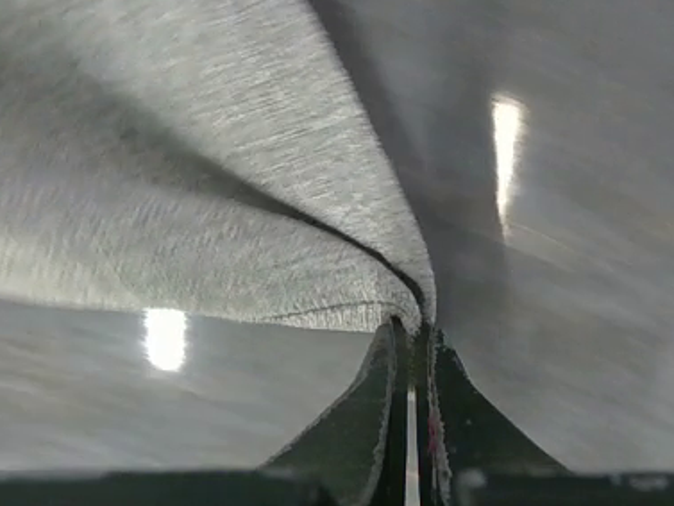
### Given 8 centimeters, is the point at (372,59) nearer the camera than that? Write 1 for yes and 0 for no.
0

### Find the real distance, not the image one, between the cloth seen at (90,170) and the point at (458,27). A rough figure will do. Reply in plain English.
Close to 8 centimeters.

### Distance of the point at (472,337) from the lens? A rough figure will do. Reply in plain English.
About 15 centimeters from the camera.

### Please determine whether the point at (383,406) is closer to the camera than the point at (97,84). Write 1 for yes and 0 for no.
1

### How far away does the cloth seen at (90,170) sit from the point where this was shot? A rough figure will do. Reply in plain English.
Depth: 15 centimeters.

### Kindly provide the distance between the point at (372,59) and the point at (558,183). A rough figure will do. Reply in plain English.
They're about 5 centimeters apart.

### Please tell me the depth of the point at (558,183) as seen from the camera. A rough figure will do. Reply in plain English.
It's roughly 14 centimeters from the lens.

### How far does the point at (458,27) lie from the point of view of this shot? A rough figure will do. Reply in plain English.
I'd estimate 13 centimeters.

